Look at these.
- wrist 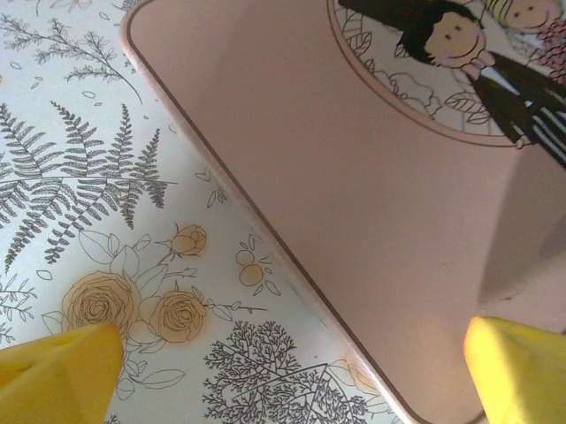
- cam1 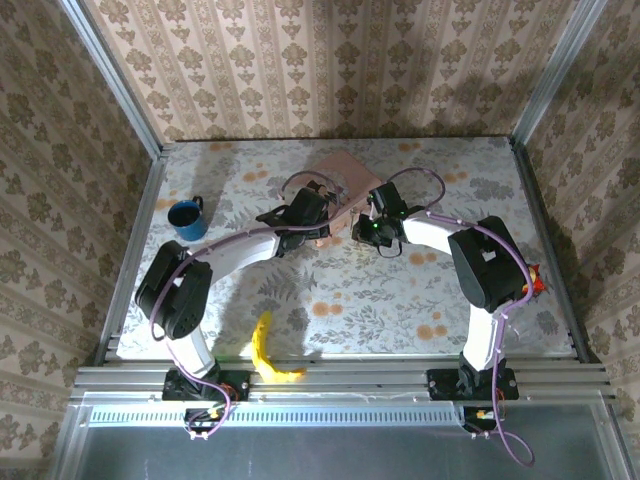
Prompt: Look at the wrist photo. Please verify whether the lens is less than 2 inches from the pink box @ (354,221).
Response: no

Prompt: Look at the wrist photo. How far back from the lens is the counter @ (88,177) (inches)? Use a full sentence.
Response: In camera coordinates, the counter @ (88,177) has a depth of 8 inches.

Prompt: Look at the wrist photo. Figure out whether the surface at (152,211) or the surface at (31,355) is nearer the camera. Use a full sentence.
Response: Checking the surface at (31,355) against the surface at (152,211), the one with less depth is the surface at (31,355).

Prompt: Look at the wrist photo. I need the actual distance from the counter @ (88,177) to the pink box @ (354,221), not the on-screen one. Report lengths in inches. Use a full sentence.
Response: The distance of the counter @ (88,177) from the pink box @ (354,221) is about 6 inches.

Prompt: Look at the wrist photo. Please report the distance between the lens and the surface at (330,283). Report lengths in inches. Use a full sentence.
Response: The distance from the camera to the surface at (330,283) is 4 inches.

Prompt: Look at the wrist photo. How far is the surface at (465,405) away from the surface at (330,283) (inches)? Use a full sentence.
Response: The real-world distance between the surface at (465,405) and the surface at (330,283) is approximately 2 inches.

